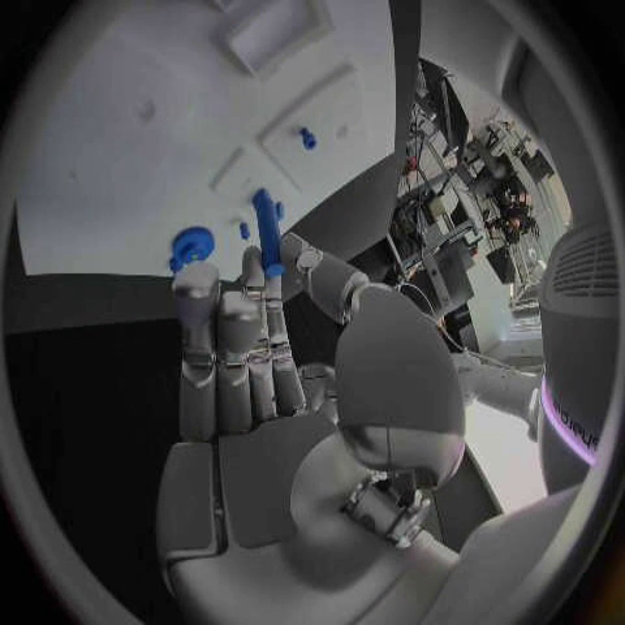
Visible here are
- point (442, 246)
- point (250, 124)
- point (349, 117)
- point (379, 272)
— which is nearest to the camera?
point (250, 124)

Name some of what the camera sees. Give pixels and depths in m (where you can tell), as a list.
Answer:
- disc (193, 242): 0.198 m
- blue peg (267, 231)

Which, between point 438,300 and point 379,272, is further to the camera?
point 379,272

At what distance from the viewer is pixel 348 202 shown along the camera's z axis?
32.2 centimetres

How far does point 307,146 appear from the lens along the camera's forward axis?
5.62 inches

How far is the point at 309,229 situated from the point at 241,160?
0.714 ft

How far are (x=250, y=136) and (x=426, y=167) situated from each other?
96.54 inches

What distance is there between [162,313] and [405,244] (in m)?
1.477

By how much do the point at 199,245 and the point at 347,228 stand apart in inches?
13.82

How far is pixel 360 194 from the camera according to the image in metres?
0.311

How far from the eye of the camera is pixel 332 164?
210 millimetres

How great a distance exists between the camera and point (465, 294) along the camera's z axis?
3.018 ft

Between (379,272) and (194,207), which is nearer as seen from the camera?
(194,207)

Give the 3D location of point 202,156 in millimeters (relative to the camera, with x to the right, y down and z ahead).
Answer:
(-100, -117, 122)

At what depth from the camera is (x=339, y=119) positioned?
0.144m

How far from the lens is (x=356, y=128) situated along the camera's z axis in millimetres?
163

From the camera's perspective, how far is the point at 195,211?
0.170 m

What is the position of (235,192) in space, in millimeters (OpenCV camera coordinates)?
(-88, -115, 180)
